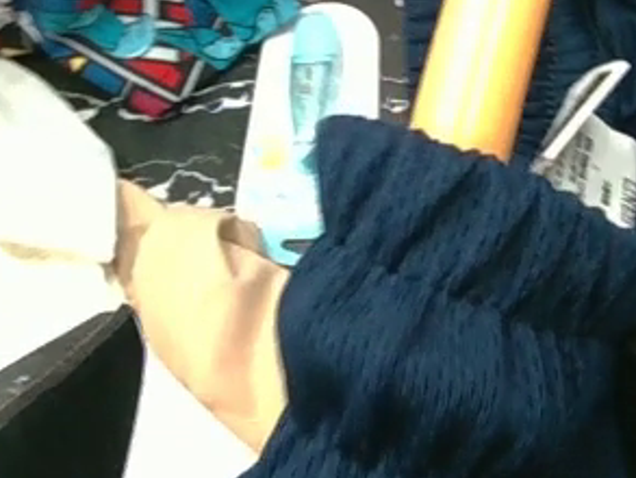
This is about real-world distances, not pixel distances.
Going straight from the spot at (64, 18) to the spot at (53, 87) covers 7.2cm.
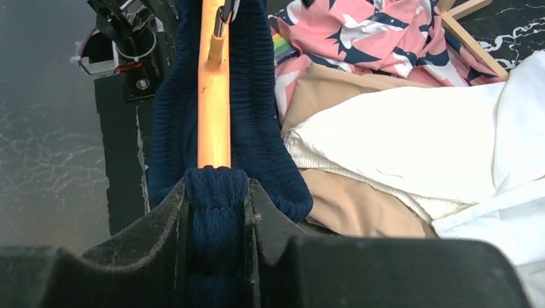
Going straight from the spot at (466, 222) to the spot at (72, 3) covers 70.3cm.
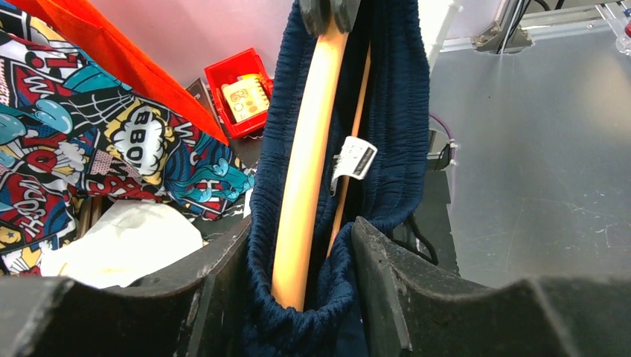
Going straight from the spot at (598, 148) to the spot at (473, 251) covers 29.0cm.
